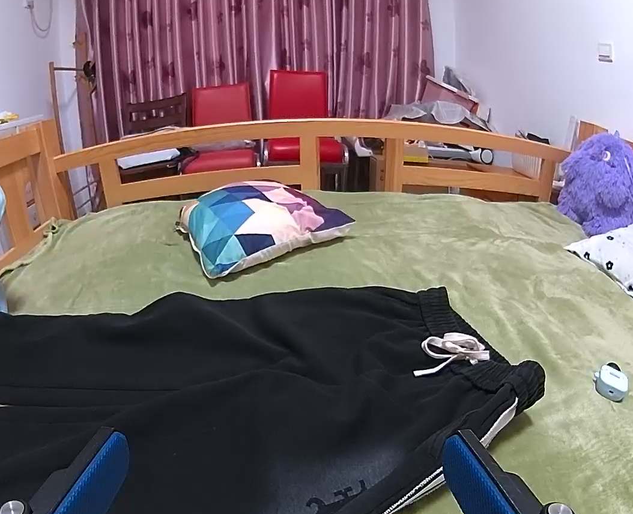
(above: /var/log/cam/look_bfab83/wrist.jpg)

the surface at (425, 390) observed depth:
429 millimeters.
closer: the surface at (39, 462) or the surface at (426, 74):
The surface at (39, 462).
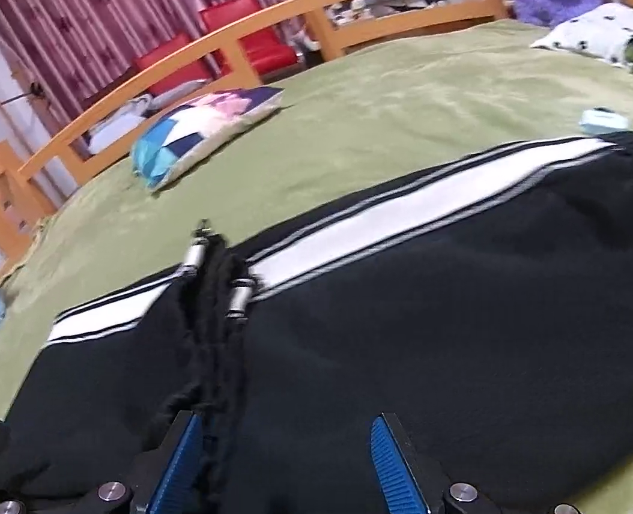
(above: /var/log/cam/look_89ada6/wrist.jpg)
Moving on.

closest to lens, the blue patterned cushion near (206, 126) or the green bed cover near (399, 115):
The green bed cover.
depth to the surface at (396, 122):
523 millimeters.
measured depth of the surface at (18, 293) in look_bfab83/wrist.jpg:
687 millimeters.
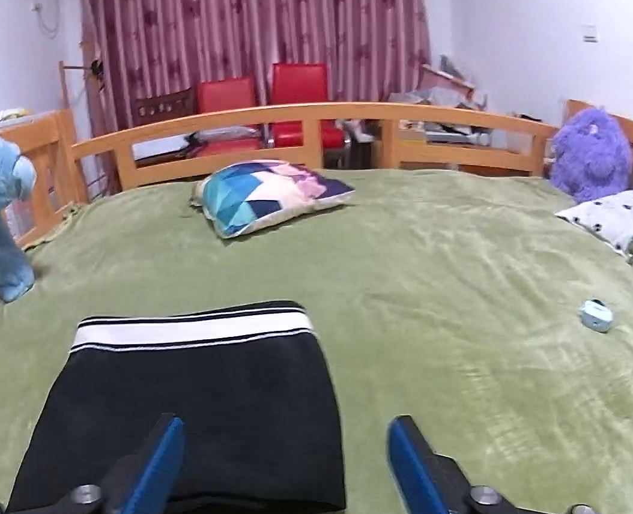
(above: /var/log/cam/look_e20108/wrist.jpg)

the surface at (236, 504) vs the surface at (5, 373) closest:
The surface at (236, 504).
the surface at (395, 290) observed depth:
599 millimeters.
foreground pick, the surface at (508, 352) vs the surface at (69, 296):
The surface at (508, 352).
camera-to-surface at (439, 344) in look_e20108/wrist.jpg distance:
471 millimeters.
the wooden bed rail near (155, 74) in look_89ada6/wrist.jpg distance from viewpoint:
979 millimeters.
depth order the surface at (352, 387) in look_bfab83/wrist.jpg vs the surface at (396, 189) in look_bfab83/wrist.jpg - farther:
The surface at (396, 189) in look_bfab83/wrist.jpg.
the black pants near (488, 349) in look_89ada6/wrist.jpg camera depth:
176 millimeters.
